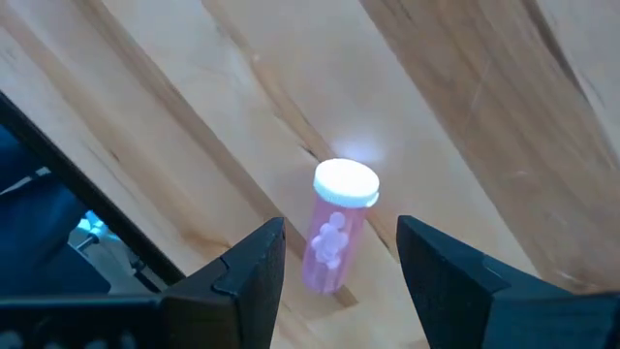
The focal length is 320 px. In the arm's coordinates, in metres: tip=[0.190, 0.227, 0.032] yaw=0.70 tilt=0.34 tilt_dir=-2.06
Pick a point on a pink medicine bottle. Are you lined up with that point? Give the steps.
Pink medicine bottle: at (345, 179)
Where the gripper would land: (359, 197)
Offset right in the picture ~ -0.007 m
Offset up in the picture ~ 0.004 m
Picture right, in the arm's axes = (cos(yaw), sin(yaw)) = (cos(0.70), sin(0.70)) = (0.765, 0.644)
Picture up, in the arm's axes = (-sin(yaw), cos(yaw)) = (-0.644, 0.765)
Move = offset right * picture right + offset up * picture up = -0.007 * (0.765, 0.644) + 0.004 * (-0.644, 0.765) = (-0.008, -0.001) m
Goal = tip + move = (0.190, 0.227) + (-0.008, -0.001) = (0.182, 0.226) m
Length of the move = sqrt((-0.008)**2 + (-0.001)**2) = 0.008 m
Lined up (within 0.02 m)? 0.008 < 0.02, so yes
